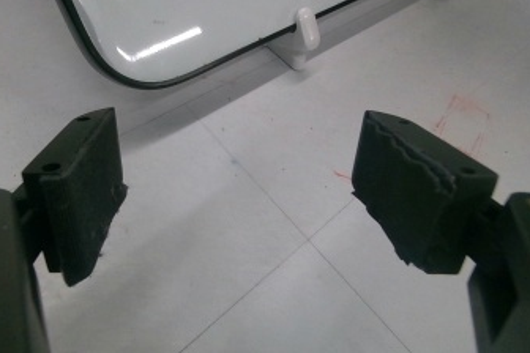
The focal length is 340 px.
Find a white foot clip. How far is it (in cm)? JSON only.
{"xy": [300, 41], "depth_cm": 18.9}
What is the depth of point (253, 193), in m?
0.160
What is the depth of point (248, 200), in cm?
15.8
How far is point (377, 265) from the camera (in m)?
0.151
